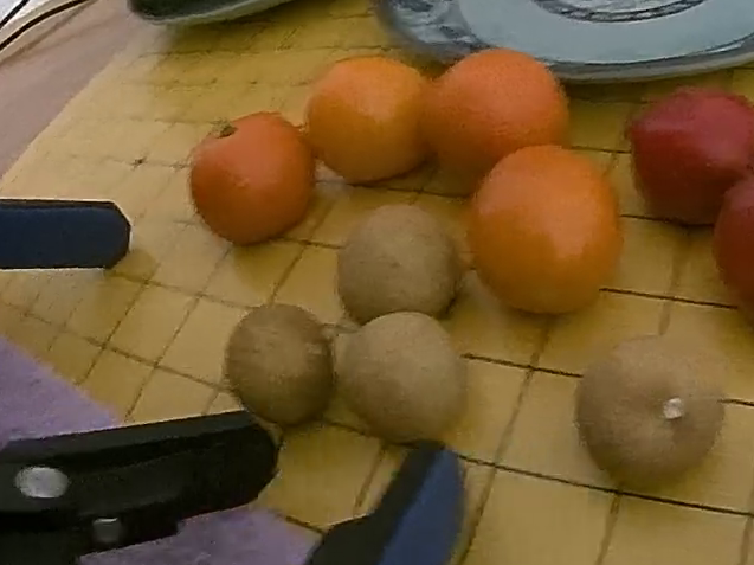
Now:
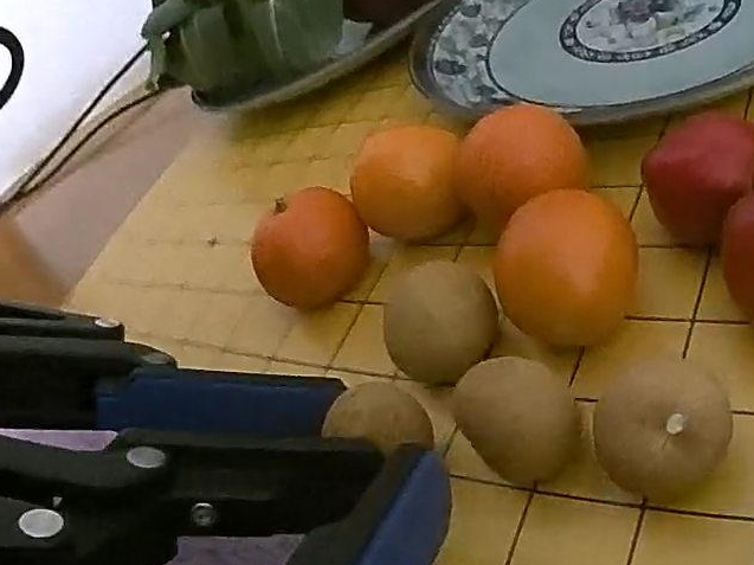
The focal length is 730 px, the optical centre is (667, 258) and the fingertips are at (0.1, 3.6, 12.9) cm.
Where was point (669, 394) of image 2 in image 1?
[661, 377]
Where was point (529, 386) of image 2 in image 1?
[494, 352]
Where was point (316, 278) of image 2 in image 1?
[259, 212]
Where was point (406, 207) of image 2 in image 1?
[365, 146]
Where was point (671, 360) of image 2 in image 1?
[649, 339]
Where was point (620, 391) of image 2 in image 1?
[606, 369]
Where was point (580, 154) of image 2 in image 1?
[564, 112]
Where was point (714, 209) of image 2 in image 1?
[709, 187]
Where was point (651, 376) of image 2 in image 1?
[640, 356]
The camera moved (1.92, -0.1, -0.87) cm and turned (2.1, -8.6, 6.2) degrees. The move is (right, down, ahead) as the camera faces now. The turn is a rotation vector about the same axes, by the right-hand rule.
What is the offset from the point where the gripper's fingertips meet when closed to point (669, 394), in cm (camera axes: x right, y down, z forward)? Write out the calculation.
Same point in image 1: (661, 377)
Lens distortion: small
Without the rotation = (661, 377) rotated by (-2.1, 8.6, -6.2) degrees = (786, 400)
Parallax in x = 786 − 669 = 117 px
Pixels from centre = 786 − 667 = 119 px
Depth = (focal length × move right − pixels from centre × move ahead) ÷ parallax = (730 × 1.92 − 119 × (-0.87)) ÷ 117 = (1401.6 − (-103.53)) ÷ 117 = 1505.13 ÷ 117 = 12.9 cm
Right of the camera = (x − centre x) × depth ÷ focal length = (669 − 667) × 12.9 ÷ 730 = 0.0 cm
Down from the camera = (y − centre y) × depth ÷ focal length = (394 − 258) × 12.9 ÷ 730 = 2.4 cm
From the fingertips = (right, down, depth) − fingertips = (0.0, 2.4, 12.9) − (0.1, 3.6, 12.9) = (-0.1, -1.2, 0.0) cm
Between the fingers? maybe
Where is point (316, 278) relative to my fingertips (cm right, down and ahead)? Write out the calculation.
Same point in image 1: (259, 212)
Lens distortion: too large to triangulate
Estimated depth ≈ 17.9 cm
Right of the camera ≈ -9.4 cm
Down from the camera ≈ 0.5 cm
From the fingertips = (right, down, depth) − fingertips = (-9.4, 0.5, 17.9) − (0.1, 3.6, 12.9) = (-9.5, -3.1, 5.0) cm
Between the fingers? no
